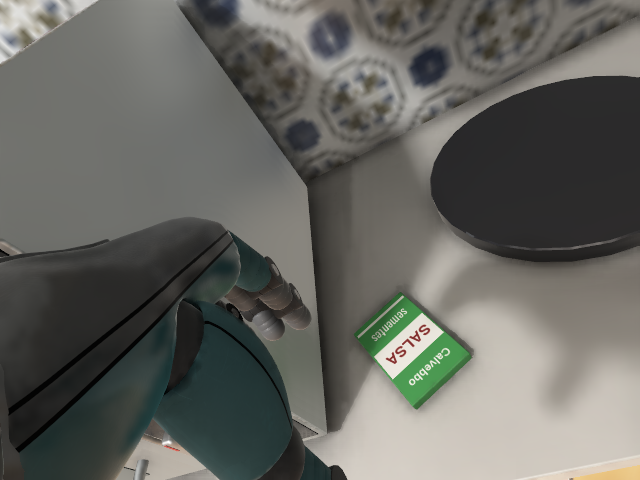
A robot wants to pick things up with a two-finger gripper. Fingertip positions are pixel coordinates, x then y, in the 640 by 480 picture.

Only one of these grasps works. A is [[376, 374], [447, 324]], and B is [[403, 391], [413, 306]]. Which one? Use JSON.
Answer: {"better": "A", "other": "too_narrow"}

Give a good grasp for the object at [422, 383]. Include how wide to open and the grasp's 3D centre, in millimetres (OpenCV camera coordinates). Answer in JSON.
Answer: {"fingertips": [[375, 376], [441, 315]], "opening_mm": 90, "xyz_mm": [89, 106, 375]}

